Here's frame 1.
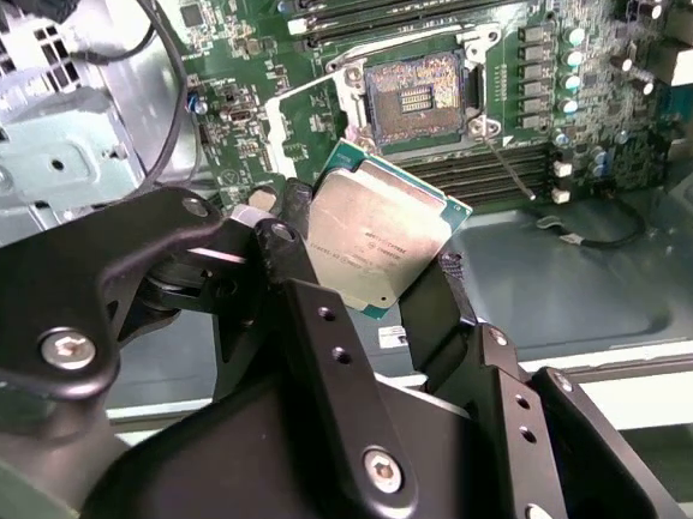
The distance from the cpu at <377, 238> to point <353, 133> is 6.7 inches.
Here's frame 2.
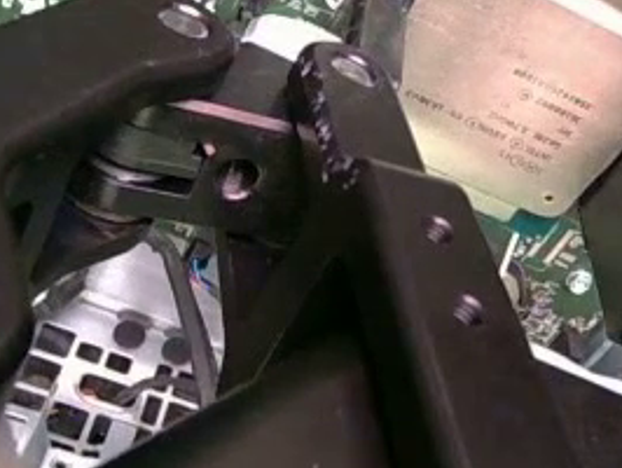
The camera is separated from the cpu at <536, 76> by 5.5 inches.
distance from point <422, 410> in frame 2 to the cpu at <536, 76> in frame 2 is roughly 3.3 inches
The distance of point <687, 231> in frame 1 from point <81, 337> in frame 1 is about 12.1 inches.
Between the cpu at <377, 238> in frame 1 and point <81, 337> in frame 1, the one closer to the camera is point <81, 337> in frame 1.
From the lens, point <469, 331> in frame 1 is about 5.0 inches away.
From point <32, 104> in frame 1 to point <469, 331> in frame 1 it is 10.0 inches.
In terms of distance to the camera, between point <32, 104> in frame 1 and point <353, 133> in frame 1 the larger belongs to point <353, 133> in frame 1.
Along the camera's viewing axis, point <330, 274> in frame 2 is 3.6 inches out.
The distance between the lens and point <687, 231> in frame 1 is 10.5 inches.
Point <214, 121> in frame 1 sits 12.1 inches from the camera.
